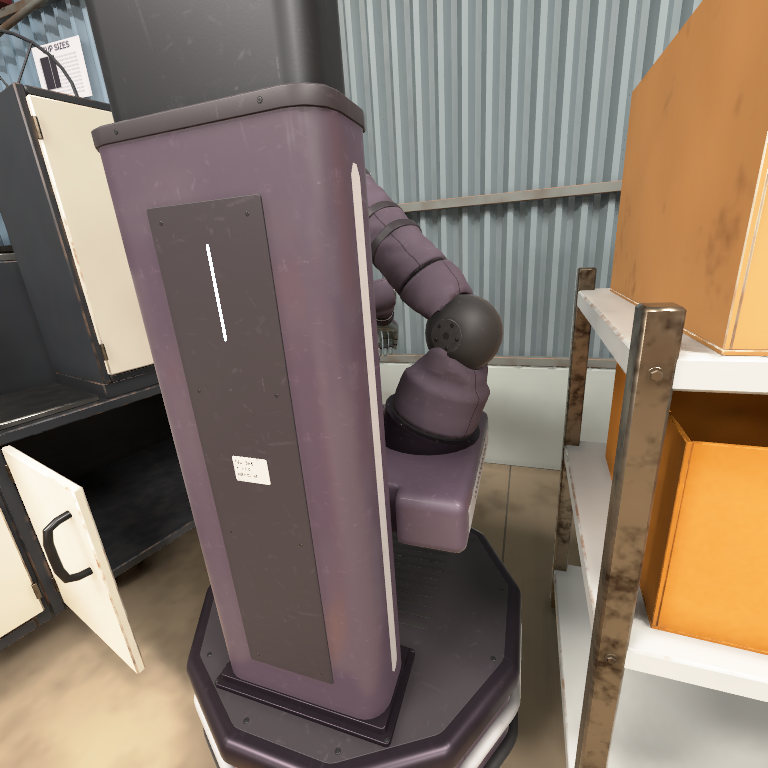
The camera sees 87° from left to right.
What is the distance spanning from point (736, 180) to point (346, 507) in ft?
1.443

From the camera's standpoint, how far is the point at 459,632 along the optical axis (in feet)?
2.198

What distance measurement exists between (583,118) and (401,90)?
593 millimetres

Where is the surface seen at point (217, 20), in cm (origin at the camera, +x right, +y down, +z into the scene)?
(-13.5, -29.4, 32.6)

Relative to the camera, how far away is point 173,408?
1.520ft

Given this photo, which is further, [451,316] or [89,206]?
[89,206]

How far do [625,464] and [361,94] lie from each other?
1.536 metres

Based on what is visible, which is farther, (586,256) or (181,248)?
(586,256)

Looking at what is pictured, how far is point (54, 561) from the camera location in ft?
2.176

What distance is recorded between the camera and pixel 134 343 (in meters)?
1.004

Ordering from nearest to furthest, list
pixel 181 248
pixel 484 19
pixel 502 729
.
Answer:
pixel 181 248 < pixel 502 729 < pixel 484 19

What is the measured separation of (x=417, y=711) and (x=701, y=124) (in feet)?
2.494

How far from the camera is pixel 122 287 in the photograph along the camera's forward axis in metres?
0.966

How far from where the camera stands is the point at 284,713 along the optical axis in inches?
22.41

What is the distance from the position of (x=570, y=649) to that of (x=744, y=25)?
91.0 cm

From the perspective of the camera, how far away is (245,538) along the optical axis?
1.614ft

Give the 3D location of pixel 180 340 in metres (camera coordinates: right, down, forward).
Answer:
(-0.214, -0.046, 0.424)

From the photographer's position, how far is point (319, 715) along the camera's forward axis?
21.93 inches

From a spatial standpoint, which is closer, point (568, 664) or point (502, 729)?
point (502, 729)

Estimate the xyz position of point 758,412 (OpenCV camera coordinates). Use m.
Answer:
(0.631, 0.048, 0.679)

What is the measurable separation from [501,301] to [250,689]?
4.358 ft

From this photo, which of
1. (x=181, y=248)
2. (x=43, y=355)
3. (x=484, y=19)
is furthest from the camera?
(x=484, y=19)

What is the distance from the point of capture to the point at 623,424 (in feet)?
1.198
